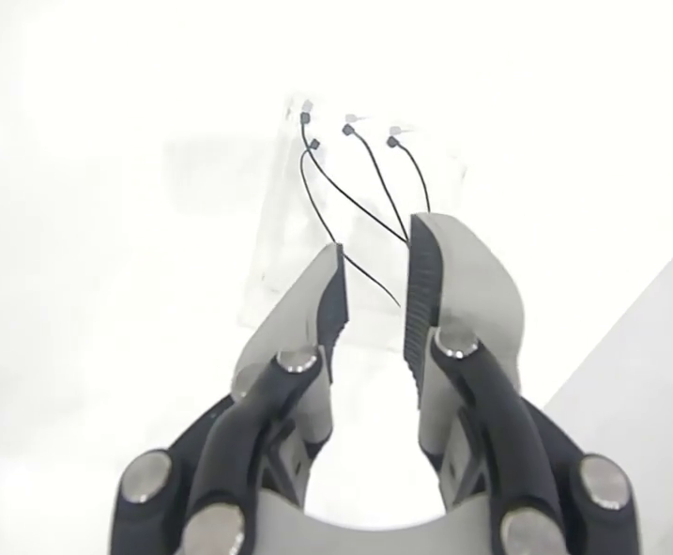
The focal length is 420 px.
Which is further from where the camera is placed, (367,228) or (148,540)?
(367,228)

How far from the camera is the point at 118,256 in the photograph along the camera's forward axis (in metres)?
0.199

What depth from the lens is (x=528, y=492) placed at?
0.202 feet

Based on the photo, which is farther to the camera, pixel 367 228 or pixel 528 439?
pixel 367 228

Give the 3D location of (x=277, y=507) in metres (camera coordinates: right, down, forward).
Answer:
(-0.008, 0.034, 0.066)

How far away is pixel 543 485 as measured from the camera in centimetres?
6.3

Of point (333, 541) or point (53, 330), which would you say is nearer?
point (333, 541)

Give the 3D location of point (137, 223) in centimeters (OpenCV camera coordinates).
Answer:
(-8.7, -2.5, 19.5)

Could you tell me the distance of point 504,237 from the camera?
204mm

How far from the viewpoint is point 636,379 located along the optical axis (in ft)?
3.194

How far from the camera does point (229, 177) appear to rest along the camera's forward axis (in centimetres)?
19.2

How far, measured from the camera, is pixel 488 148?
193 millimetres

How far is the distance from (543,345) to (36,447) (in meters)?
0.257

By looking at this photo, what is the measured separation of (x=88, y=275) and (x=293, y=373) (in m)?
0.155

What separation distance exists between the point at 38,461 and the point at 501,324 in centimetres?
23.1

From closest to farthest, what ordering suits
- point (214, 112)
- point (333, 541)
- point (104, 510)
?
point (333, 541) < point (214, 112) < point (104, 510)

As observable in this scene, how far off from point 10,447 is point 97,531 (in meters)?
0.059

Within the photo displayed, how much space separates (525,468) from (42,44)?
222 millimetres

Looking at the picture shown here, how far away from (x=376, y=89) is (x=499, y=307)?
0.424ft

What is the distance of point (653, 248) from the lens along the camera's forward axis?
0.209 m

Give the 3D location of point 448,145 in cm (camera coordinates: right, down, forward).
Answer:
(5.5, -6.4, 19.1)

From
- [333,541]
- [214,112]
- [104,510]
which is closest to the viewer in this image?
[333,541]

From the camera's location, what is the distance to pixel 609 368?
3.157 feet
